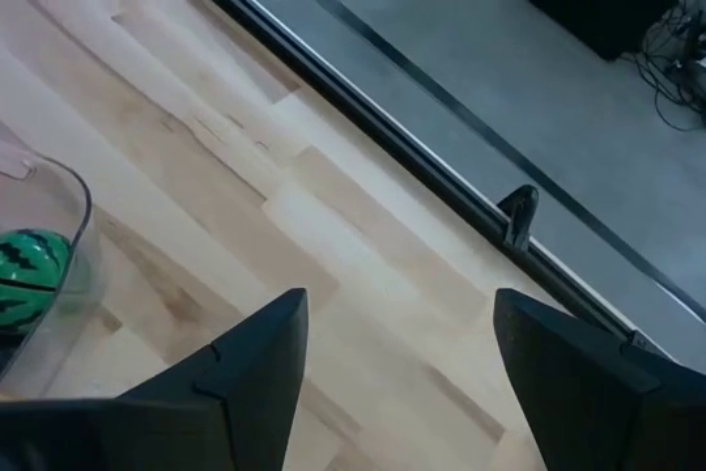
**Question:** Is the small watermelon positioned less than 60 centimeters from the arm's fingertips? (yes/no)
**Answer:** yes

